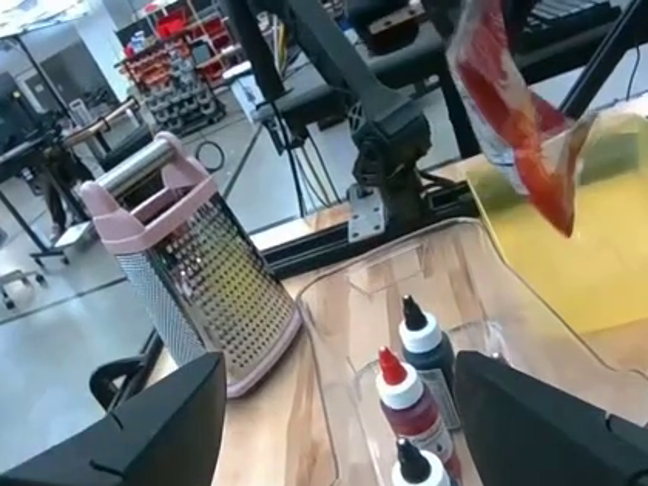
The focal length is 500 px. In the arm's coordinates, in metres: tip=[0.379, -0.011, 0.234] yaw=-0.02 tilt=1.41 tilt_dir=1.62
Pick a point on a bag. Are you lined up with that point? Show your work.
Bag: pixel (509, 99)
Going straight down, the gripper lands: below the image
Gap right in the image ≈ 0.112 m
Gap up in the image ≈ 0.222 m
Image right, in the arm's axes = (cos(yaw), sin(yaw)) = (cos(-0.02), sin(-0.02)) = (1.000, -0.020)
Image up, in the arm's axes = (-sin(yaw), cos(yaw)) = (0.020, 1.000)
Move = gap right × image right + gap up × image up = 0.112 × (1.000, -0.020) + 0.222 × (0.020, 1.000) = (0.116, 0.220) m
Goal = tip + move = (0.379, -0.011) + (0.116, 0.220) = (0.495, 0.209) m
Distance to move = √(0.116² + 0.220²) = 0.249 m
Lined up (within 0.02 m)? 0.249 ≥ 0.02, so no
